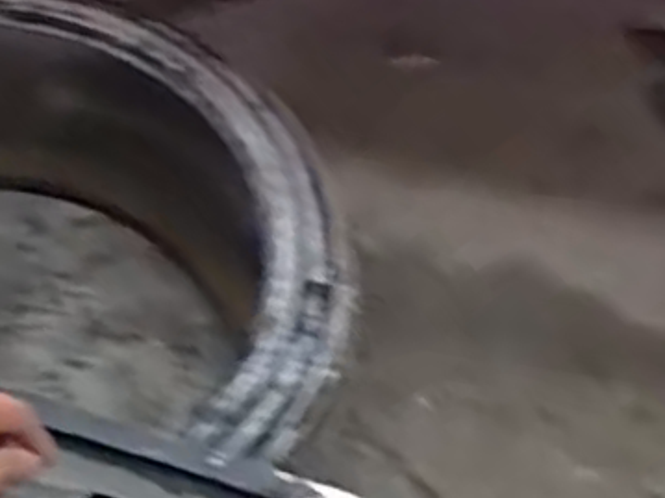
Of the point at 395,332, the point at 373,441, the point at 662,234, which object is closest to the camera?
the point at 373,441

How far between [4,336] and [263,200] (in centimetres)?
33.8

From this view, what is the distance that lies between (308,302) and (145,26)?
12.86 inches

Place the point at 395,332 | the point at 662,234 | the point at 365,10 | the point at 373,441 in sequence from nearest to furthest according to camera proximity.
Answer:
the point at 373,441 → the point at 395,332 → the point at 662,234 → the point at 365,10

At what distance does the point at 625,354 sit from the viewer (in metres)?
1.157

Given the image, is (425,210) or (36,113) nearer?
(36,113)

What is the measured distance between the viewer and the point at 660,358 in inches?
46.09

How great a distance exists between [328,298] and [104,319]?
329mm

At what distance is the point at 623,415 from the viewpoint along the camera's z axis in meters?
1.156

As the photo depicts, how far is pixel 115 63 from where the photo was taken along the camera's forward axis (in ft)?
3.405

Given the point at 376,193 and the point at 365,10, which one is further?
the point at 365,10

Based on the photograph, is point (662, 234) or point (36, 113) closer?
point (36, 113)

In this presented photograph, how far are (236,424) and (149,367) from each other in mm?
321

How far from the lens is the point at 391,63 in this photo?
1.557 meters

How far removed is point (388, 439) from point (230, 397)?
0.290 meters

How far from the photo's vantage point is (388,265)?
1.207 m

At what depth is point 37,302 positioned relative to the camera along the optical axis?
1.098 meters

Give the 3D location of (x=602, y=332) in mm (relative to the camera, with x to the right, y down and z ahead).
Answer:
(264, 82, 1160)

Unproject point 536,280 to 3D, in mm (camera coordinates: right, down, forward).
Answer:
(207, 32, 1198)

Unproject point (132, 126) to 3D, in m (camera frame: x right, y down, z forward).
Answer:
(-0.196, -0.120, 1.095)

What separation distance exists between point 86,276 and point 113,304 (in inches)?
1.69

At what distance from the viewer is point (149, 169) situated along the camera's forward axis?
3.705ft

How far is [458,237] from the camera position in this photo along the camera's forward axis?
122.2cm
